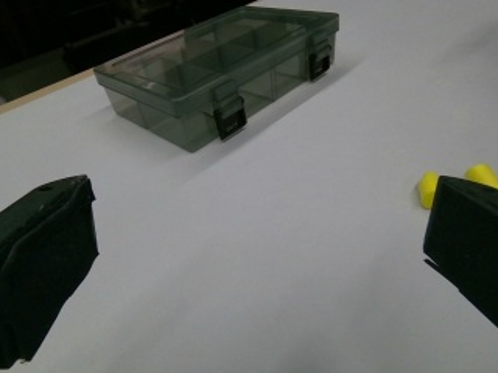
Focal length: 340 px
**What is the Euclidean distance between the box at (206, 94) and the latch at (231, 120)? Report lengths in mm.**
~31 mm

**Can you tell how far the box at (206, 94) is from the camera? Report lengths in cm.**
~24 cm

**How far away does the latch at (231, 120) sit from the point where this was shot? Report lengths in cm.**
~26 cm

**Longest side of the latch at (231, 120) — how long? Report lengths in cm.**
~4 cm

